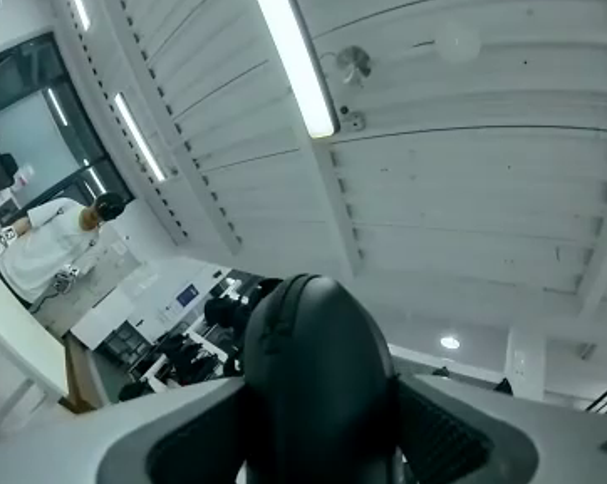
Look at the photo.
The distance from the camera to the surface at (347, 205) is 2.1 metres.
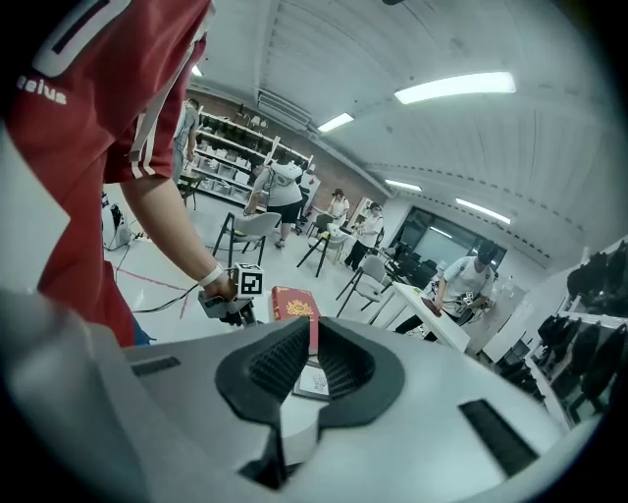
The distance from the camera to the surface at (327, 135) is 3.7 metres.
